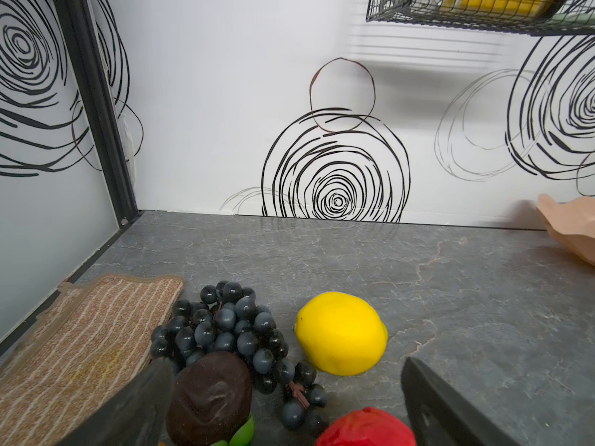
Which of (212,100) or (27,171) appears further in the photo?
(212,100)

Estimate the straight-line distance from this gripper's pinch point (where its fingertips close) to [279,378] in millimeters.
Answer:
121

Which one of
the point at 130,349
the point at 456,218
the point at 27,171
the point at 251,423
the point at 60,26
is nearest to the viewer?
the point at 251,423

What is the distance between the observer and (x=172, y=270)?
1.106 feet

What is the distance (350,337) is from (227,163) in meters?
0.397

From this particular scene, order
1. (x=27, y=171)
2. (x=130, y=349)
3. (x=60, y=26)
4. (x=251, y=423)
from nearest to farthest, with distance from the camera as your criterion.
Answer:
(x=251, y=423), (x=130, y=349), (x=27, y=171), (x=60, y=26)

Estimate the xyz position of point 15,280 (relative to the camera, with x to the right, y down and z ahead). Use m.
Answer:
(-0.344, 0.065, 0.288)

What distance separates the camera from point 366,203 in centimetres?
55.1

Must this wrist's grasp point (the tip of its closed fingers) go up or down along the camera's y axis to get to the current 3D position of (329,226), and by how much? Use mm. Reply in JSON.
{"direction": "up", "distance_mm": 45}

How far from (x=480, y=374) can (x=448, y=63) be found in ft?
1.490

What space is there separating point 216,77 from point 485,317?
20.90 inches

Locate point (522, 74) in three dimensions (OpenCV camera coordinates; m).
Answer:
(0.398, -0.247, 0.460)

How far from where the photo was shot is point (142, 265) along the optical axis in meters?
0.341

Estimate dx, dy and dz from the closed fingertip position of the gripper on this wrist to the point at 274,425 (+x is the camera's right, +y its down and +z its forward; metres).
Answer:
(-0.014, 0.099, 0.103)

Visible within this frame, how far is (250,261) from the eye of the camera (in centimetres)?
37.0

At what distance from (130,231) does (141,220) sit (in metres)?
0.034

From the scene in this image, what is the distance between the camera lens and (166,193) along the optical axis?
0.512 metres

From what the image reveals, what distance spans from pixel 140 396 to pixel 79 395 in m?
0.194

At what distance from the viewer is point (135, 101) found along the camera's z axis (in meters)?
0.448

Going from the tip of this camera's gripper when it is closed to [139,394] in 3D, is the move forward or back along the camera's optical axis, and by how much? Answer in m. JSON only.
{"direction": "back", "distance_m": 0.022}

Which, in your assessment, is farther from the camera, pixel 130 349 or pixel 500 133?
pixel 500 133

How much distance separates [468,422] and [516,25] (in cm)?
39.5

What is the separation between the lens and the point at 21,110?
29.9 centimetres

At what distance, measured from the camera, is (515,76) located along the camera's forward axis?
1.514 feet

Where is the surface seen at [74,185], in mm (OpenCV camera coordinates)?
(-352, -56, 378)

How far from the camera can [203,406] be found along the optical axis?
156mm

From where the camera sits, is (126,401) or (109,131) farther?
(109,131)
